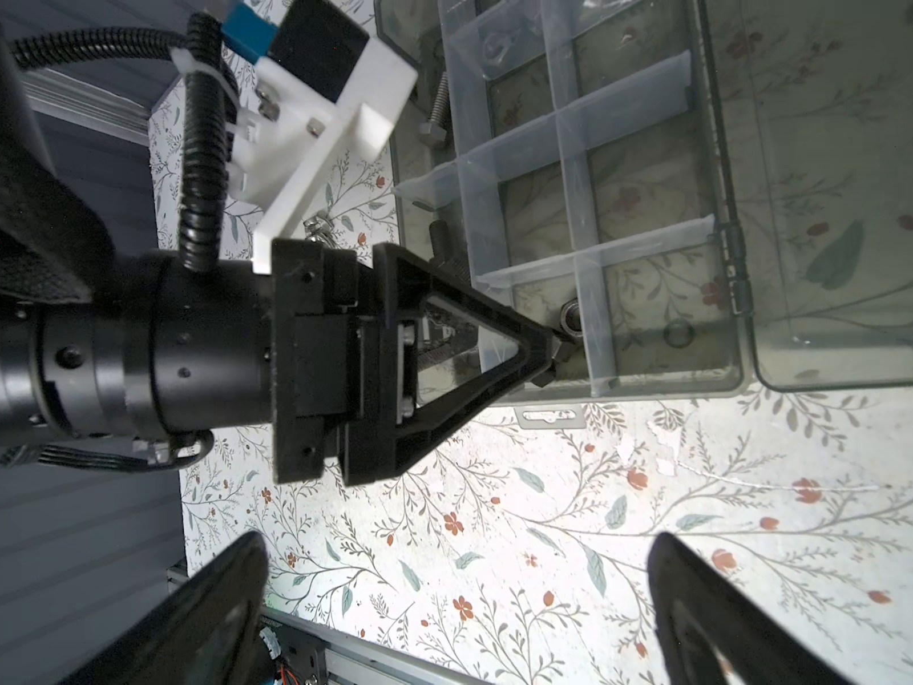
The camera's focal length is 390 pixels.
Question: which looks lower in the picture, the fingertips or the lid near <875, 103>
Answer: the fingertips

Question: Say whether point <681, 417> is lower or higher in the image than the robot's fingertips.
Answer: higher

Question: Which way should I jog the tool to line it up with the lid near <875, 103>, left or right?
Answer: right

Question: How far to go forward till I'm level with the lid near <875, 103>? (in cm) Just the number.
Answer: 14.5

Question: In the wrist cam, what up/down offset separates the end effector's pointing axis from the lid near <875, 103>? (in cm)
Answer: 9.7 up

